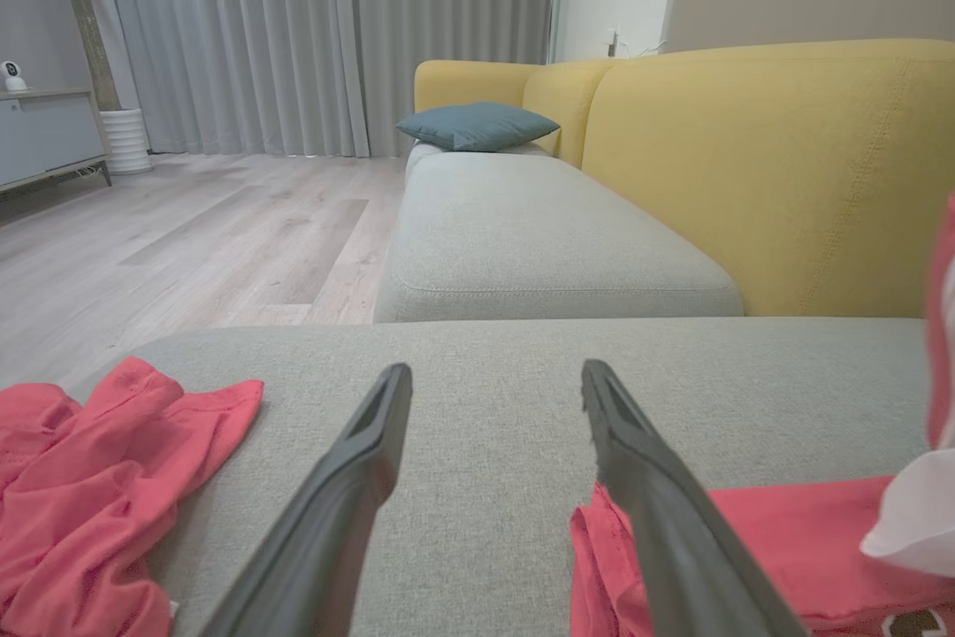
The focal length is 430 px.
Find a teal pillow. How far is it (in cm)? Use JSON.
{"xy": [484, 126], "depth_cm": 156.7}
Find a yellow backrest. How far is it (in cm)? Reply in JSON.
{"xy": [795, 149], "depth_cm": 61.0}
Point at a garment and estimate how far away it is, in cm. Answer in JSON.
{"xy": [59, 480], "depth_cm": 19.1}
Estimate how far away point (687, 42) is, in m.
1.455
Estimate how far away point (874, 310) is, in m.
0.614
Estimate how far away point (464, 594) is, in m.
0.199
